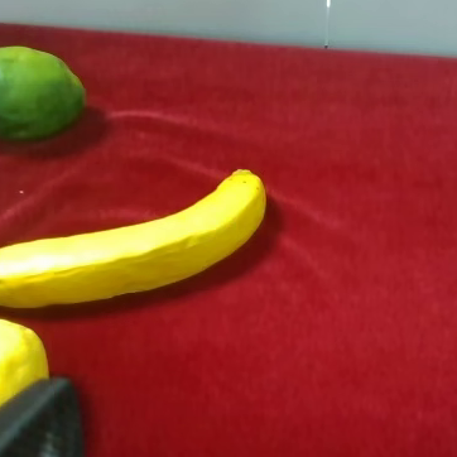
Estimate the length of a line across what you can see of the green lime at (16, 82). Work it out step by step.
Actual size ≈ 6.4 cm
Edge pixels: (16, 47), (16, 140)
Size in the image = 140 − 47 = 93 px
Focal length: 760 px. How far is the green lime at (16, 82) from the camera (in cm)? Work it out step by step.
Depth = focal length × actual size ÷ size in the image = 760 × 6.4 ÷ 93 = 52.3 cm
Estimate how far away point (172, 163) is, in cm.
55.0
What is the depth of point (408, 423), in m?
0.415
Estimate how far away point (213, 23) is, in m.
0.680
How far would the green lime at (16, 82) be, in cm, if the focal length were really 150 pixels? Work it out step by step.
Depth = focal length × actual size ÷ size in the image = 150 × 6.4 ÷ 93 = 10.3 cm
